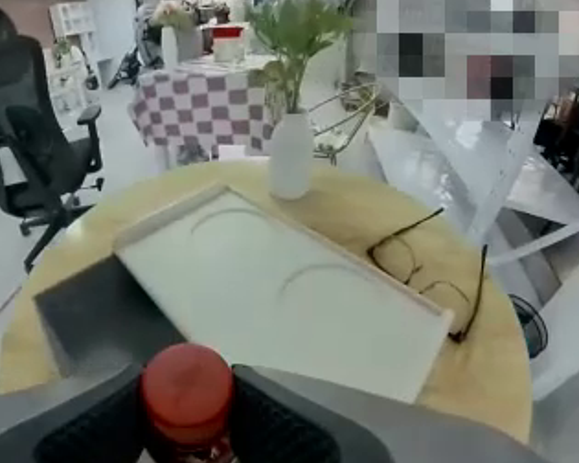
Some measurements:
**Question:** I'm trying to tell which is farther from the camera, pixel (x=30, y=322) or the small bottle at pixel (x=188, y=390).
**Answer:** It would be pixel (x=30, y=322).

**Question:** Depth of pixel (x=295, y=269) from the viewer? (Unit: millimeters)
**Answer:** I'd estimate 228mm.

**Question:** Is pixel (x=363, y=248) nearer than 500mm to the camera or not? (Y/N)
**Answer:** Y

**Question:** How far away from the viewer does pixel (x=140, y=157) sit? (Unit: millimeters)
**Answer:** Close to 2086mm.

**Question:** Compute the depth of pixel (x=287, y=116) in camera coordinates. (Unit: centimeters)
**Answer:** Close to 35.6cm.

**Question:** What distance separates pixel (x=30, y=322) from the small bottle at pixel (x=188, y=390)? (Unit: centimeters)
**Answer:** 26.6cm or so.

